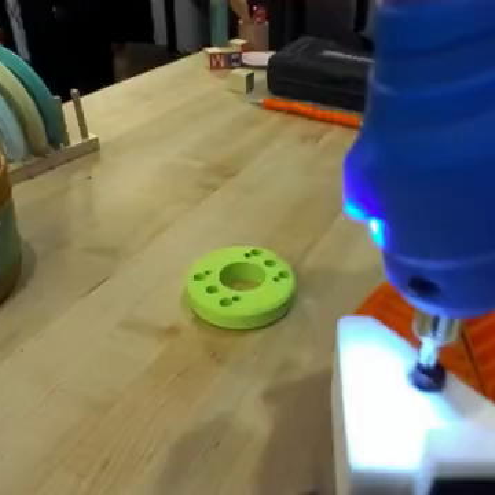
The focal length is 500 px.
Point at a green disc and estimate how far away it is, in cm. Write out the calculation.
Pixel: (242, 277)
Opposite edges: (186, 288), (294, 288)
Apparent size = 294 - 186 = 108 px
Physical size ~ 8.6 cm
Distance = focal length * physical size / apparent size = 500 * 8.6 / 108 = 39.8 cm
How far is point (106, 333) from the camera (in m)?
0.374
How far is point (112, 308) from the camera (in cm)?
39.6
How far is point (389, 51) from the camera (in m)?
0.095
